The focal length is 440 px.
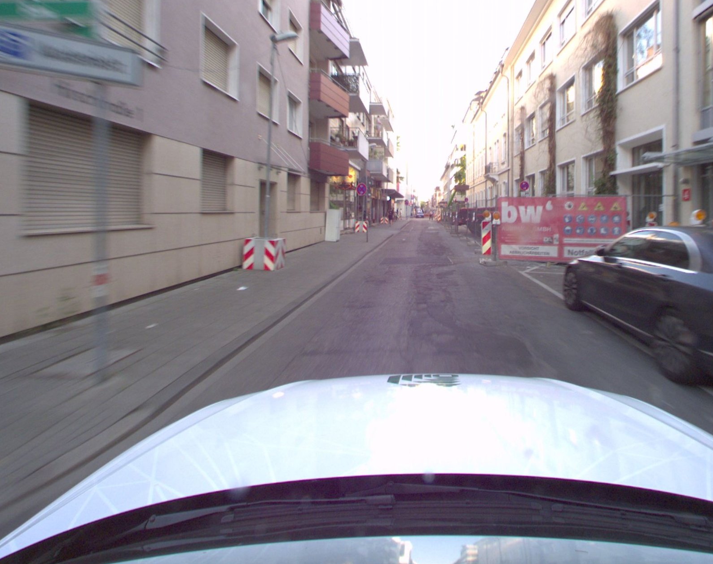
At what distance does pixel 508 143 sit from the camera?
3251 cm

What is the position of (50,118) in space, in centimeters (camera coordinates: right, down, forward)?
(-395, -213, 603)

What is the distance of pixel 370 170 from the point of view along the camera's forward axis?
34644 mm

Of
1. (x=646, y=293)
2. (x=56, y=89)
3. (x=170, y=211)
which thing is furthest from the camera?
(x=170, y=211)

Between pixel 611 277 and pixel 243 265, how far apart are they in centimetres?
888

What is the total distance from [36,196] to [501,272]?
365 inches

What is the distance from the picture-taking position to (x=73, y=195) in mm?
6565

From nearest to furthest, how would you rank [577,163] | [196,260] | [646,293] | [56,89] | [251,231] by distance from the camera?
1. [646,293]
2. [56,89]
3. [196,260]
4. [251,231]
5. [577,163]

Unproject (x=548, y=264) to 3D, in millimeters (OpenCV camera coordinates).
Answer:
(5463, -458, 11805)

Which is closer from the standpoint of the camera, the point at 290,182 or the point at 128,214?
the point at 128,214

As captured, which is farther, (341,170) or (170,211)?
(341,170)

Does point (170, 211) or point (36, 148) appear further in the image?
point (170, 211)

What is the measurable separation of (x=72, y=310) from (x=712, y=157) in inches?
494

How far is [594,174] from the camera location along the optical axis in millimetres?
16669

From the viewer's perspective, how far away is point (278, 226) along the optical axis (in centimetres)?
1425

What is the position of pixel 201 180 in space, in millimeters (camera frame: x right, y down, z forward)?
(-3209, -2131, 9490)

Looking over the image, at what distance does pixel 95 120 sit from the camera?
6668mm

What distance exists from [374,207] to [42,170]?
38.6 m

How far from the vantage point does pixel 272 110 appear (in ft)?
37.1

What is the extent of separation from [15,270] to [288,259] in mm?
8240

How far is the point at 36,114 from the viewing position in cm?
582

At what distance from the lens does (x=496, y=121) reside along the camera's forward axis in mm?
38509

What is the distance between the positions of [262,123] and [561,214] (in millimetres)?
8787
